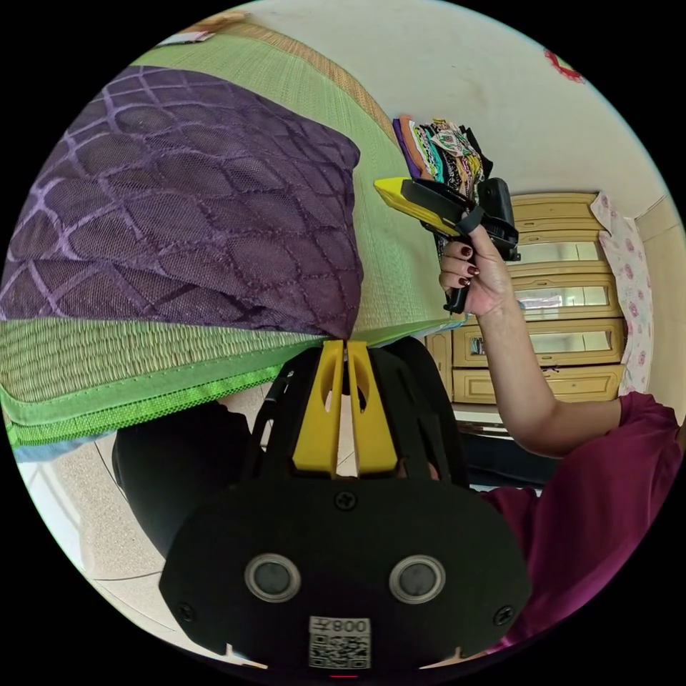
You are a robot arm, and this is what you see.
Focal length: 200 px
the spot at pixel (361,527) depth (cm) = 4
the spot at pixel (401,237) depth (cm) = 54
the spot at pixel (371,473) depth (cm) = 6
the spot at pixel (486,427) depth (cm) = 137
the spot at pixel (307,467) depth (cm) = 6
